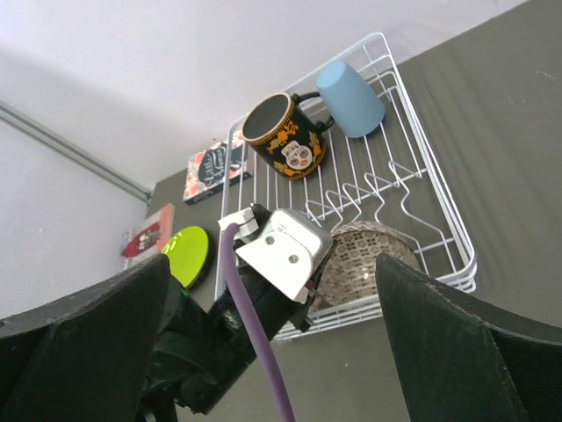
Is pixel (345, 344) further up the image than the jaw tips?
No.
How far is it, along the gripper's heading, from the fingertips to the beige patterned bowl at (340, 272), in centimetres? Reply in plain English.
Moving straight along its axis, the tool tip reaches the level of the beige patterned bowl at (340, 272) after 11.8 cm.
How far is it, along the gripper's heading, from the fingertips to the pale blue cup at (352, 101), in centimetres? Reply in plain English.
Moving straight along its axis, the tool tip reaches the level of the pale blue cup at (352, 101) after 37.3 cm.
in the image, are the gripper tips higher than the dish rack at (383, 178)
No.
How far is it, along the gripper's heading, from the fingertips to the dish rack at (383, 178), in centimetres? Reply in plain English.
Moving straight along its axis, the tool tip reaches the level of the dish rack at (383, 178) after 28.8 cm.
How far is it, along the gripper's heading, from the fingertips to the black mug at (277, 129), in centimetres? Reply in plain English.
Moving straight along its axis, the tool tip reaches the level of the black mug at (277, 129) after 35.2 cm.
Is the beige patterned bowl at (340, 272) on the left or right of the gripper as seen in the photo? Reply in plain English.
In this image, the beige patterned bowl at (340, 272) sits on the gripper's right.
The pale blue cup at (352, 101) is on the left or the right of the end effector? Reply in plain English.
Relative to the end effector, the pale blue cup at (352, 101) falls on the right.
